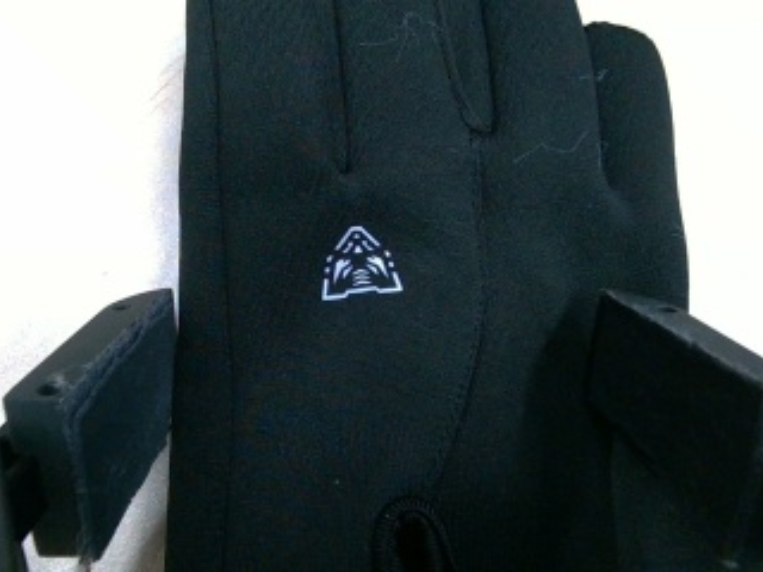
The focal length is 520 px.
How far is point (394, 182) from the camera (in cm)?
9.9
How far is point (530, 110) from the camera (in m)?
0.108
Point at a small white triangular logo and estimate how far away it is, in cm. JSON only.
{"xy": [361, 272], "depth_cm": 9.5}
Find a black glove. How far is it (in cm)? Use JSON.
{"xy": [427, 168], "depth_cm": 10.0}
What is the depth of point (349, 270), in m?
0.095
